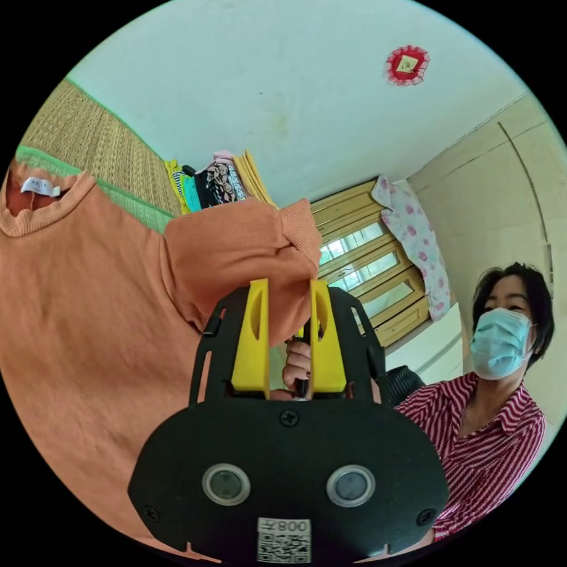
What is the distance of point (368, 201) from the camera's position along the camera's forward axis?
1882mm

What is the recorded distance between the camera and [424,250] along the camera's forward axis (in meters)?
1.760

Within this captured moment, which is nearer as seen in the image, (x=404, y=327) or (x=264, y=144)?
(x=264, y=144)

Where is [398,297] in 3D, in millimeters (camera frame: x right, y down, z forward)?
(1451, 172, 1904)

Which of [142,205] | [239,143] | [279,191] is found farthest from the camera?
[279,191]

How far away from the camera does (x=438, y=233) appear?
7.570 feet

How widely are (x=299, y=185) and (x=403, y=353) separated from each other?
2324 millimetres

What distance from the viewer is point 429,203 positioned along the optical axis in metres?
2.209

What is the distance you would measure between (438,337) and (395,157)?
2.426 metres

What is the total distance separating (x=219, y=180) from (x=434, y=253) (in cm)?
253.2

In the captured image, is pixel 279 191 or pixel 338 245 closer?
pixel 279 191

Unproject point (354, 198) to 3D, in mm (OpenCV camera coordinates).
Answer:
(872, -1063, 1902)

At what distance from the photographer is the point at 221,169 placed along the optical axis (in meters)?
0.595

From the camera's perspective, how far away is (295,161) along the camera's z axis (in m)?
1.059

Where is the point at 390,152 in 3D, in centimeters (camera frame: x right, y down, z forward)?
(108.1, -136.6, 127.3)

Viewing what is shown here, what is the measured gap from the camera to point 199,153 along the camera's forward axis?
638mm

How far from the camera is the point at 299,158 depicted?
1041 mm

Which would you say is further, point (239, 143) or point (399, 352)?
point (399, 352)

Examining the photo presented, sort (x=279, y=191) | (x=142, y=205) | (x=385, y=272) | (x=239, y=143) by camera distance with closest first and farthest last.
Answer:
(x=142, y=205) → (x=239, y=143) → (x=279, y=191) → (x=385, y=272)

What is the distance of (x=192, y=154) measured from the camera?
62.4 cm

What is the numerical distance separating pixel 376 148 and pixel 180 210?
165.6 centimetres

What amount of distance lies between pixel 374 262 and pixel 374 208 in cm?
68.9

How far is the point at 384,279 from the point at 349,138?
160.6 cm
